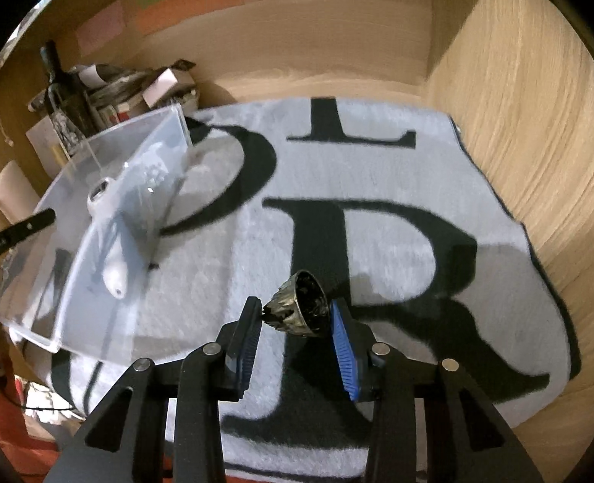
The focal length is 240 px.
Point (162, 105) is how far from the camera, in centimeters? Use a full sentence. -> In this image, the depth of point (162, 105) is roughly 30.0 centimeters.
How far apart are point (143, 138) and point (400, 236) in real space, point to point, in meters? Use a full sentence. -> Taking depth into account, point (143, 138) and point (400, 236) are 0.304 meters apart.
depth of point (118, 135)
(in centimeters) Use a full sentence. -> Point (118, 135) appears at a camera distance of 21.3 centimeters.
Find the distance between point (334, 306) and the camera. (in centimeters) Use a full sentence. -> The camera is separated from point (334, 306) by 10.9 centimeters.
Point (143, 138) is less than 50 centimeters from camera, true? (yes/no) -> Yes
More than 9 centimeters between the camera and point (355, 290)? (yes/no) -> Yes
